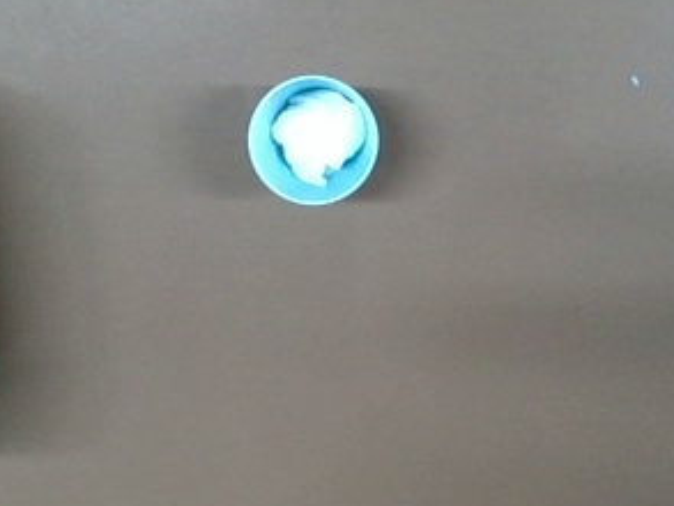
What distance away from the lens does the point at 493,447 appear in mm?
656

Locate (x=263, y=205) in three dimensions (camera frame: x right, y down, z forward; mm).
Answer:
(-52, -33, 622)

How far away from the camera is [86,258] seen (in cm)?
63.3

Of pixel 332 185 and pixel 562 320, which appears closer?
pixel 332 185

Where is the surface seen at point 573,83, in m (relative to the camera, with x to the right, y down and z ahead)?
(0.158, -0.113, 0.598)

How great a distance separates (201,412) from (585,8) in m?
0.390

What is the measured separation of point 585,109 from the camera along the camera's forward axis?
601 mm

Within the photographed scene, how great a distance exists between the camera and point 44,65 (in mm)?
604

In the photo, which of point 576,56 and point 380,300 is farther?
point 380,300

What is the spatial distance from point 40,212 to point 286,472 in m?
0.261

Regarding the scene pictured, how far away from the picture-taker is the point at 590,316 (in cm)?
63.2

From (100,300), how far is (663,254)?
39.8cm

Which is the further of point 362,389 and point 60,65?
point 362,389

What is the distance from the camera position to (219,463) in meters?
0.664

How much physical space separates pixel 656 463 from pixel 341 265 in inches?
10.69

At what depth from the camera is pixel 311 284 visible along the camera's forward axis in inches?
24.93

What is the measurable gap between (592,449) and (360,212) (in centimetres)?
24.3

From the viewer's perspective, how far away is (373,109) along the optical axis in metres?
0.606

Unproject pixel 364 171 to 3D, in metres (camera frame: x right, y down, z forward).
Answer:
(0.017, -0.052, 0.570)

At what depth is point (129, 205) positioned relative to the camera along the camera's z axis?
2.049ft

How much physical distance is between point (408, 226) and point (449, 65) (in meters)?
0.113
